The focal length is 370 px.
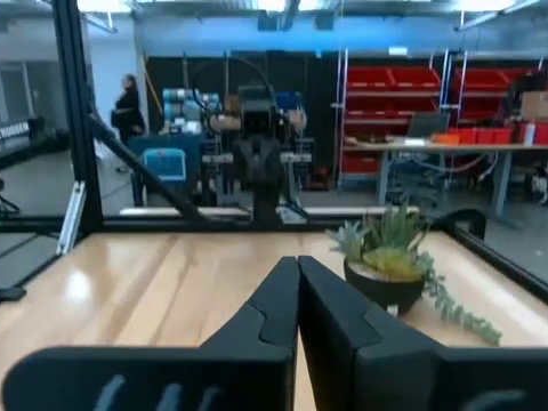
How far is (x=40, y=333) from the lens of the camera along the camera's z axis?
1.339 ft

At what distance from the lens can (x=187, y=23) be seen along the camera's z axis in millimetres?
4129

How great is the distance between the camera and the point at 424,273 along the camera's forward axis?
444mm

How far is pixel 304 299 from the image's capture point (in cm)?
8.5

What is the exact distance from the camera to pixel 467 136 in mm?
3245

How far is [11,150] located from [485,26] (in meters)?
4.733

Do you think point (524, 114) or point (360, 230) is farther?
point (524, 114)

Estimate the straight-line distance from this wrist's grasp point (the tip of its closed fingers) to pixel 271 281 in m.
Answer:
0.024

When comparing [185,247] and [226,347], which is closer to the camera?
[226,347]

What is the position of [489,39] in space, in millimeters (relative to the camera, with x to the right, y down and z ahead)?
(2345, -1814, 4102)

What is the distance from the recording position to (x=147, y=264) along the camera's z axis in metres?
0.593

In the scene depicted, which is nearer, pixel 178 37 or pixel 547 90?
pixel 547 90

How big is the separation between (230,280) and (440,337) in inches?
11.20

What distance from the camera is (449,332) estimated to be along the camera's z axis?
16.94 inches

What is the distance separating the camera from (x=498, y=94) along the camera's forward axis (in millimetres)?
3994

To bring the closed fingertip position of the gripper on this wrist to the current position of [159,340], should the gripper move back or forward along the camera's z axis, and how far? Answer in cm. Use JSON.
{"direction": "forward", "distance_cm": 29.5}

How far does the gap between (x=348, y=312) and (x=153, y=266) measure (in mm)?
559

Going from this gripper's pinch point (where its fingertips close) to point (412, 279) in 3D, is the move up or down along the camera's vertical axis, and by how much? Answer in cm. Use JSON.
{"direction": "down", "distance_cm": 6.6}

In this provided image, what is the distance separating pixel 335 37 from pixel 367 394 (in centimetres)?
456.6

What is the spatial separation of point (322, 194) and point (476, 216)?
314.7cm

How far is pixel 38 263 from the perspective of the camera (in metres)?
0.593

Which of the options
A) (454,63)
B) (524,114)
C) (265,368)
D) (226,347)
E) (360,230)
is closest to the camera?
(265,368)

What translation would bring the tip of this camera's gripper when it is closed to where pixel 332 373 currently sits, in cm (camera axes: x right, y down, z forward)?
(0.5, 1.3, -3.9)

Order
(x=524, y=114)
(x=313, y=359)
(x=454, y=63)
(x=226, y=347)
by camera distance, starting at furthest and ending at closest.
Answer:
(x=454, y=63), (x=524, y=114), (x=313, y=359), (x=226, y=347)

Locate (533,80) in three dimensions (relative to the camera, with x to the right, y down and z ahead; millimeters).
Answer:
(2563, -1235, 3727)

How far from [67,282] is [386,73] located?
4.100 meters

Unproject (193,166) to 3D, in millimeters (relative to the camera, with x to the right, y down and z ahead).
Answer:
(-579, -281, 2631)
